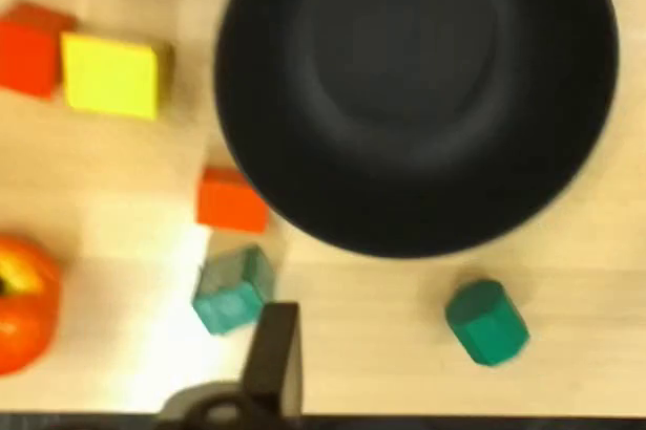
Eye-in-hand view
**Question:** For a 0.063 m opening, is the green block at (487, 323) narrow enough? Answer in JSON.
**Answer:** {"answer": true}

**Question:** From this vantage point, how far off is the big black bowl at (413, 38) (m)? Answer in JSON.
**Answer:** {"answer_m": 0.371}

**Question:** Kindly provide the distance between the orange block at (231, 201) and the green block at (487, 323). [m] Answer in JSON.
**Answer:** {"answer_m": 0.156}

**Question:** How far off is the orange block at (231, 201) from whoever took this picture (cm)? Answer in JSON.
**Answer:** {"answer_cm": 40.2}

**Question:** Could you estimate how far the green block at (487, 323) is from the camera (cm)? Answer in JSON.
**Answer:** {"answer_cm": 43.5}

